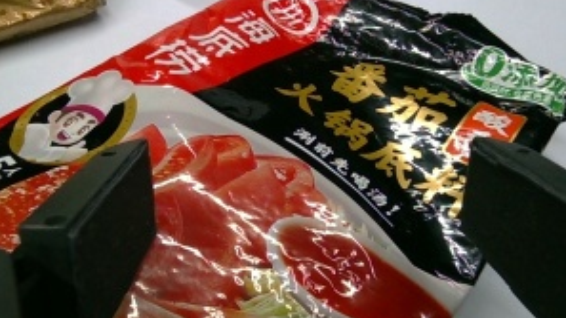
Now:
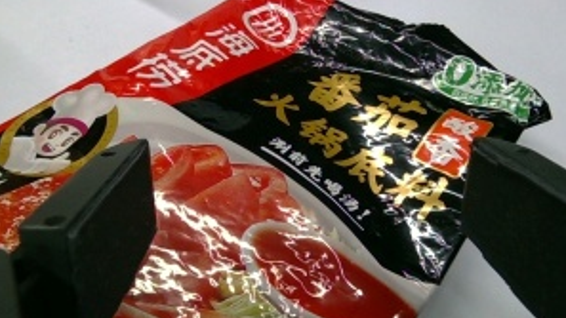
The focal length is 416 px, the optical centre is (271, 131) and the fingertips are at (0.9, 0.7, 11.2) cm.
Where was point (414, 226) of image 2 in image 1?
[446, 223]
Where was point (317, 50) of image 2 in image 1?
[339, 39]
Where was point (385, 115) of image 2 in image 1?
[412, 107]
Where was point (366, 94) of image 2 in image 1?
[392, 85]
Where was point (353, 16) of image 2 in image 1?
[378, 4]
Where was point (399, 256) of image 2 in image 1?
[431, 254]
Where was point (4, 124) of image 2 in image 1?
[18, 111]
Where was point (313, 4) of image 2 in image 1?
out of view
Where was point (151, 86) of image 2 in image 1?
[170, 73]
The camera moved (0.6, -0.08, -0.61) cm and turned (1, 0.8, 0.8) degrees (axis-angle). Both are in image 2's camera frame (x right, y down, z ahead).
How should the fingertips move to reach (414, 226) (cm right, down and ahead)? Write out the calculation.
Same point in image 1: (446, 223)
Lens distortion: small
Corrected for the turn = (446, 223) rotated by (-1, -0.8, -0.8) degrees = (441, 228)
Disparity in x = 441 - 414 = 27 px
Pixels from centre = 441 - 271 = 170 px
Depth = (focal length × move right - pixels from centre × move ahead) / disparity = (416 × 0.6 - 170 × (-0.61)) / 27 = (249.6 - (-103.7)) / 27 = 353.3 / 27 = 13.1 cm
Right of the camera = (x - centre x) × depth / focal length = (414 - 271) × 13.1 / 416 = 4.5 cm
Down from the camera = (y - centre y) × depth / focal length = (226 - 131) × 13.1 / 416 = 3.0 cm
From the fingertips = (right, down, depth) - fingertips = (4.5, 3.0, 13.1) - (0.9, 0.7, 11.2) = (3.6, 2.3, 1.9) cm
Is that point where the fingertips would close? no
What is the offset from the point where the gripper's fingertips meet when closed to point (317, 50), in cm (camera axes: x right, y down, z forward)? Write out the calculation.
Same point in image 1: (339, 39)
Lens distortion: small
Corrected for the turn = (339, 39) rotated by (-1, -0.8, -0.8) degrees = (332, 46)
Disparity in x = 332 - 317 = 15 px
Pixels from centre = 332 - 271 = 61 px
Depth = (focal length × move right - pixels from centre × move ahead) / disparity = (416 × 0.6 - 61 × (-0.61)) / 15 = (249.6 - (-37.21)) / 15 = 286.81 / 15 = 19.1 cm
Right of the camera = (x - centre x) × depth / focal length = (317 - 271) × 19.1 / 416 = 2.1 cm
Down from the camera = (y - centre y) × depth / focal length = (50 - 131) × 19.1 / 416 = -3.7 cm
From the fingertips = (right, down, depth) - fingertips = (2.1, -3.7, 19.1) - (0.9, 0.7, 11.2) = (1.2, -4.4, 7.9) cm
Is that point where the fingertips would close? no
